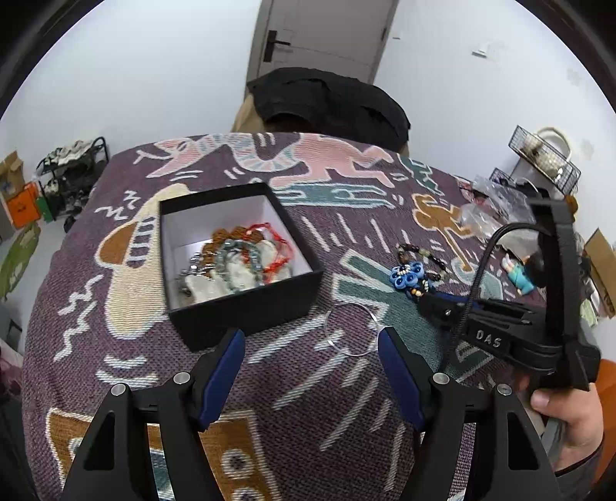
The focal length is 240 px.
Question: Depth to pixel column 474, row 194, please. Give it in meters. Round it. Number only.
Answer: 0.48

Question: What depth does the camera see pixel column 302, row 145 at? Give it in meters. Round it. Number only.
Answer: 0.39

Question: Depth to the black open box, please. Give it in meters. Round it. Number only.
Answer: 0.14

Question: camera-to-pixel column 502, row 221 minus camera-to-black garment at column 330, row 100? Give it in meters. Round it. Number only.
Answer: -0.17

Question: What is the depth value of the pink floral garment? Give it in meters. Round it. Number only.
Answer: No pink floral garment in view.

